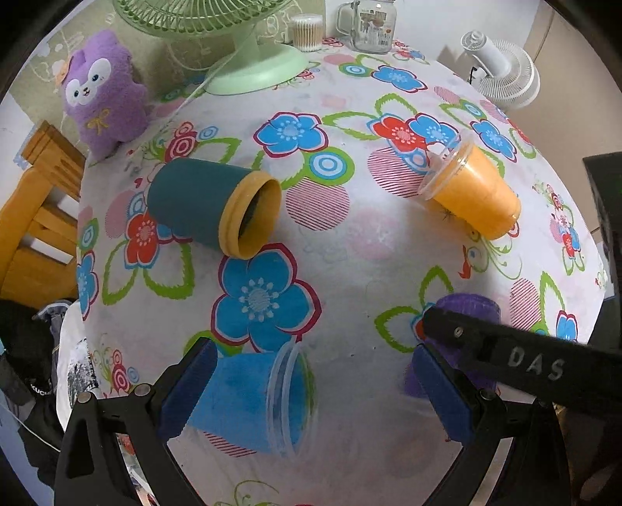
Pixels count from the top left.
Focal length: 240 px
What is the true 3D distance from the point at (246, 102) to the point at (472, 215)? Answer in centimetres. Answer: about 29.8 cm
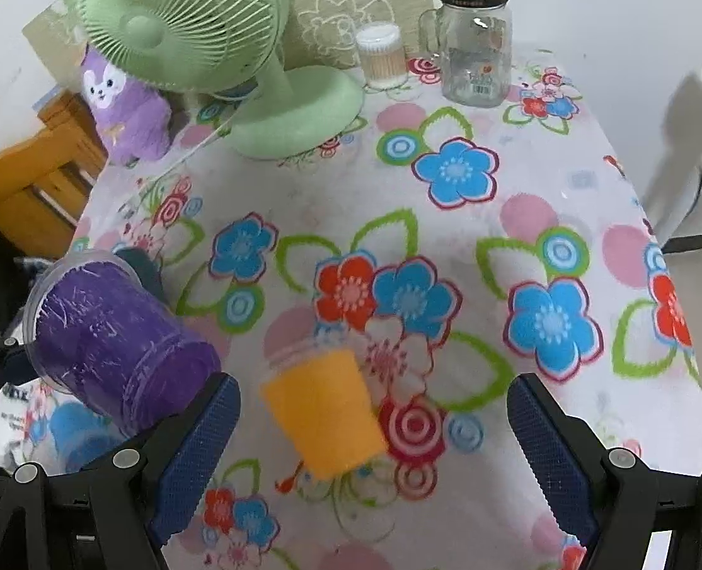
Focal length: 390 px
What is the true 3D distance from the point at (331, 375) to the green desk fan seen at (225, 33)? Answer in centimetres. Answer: about 26.5 cm
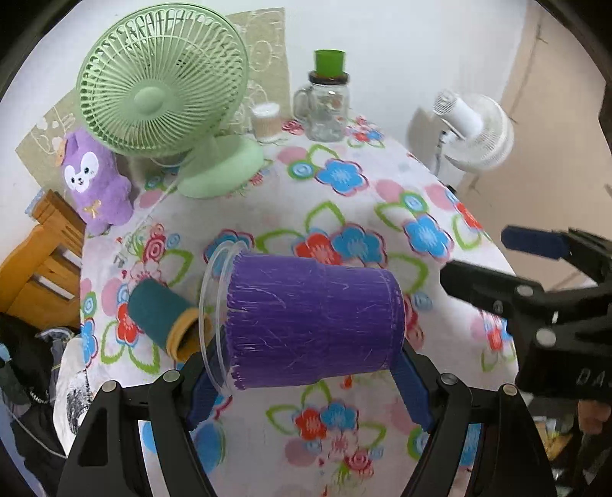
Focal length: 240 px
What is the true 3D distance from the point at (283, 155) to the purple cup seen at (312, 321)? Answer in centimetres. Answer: about 40.1 cm
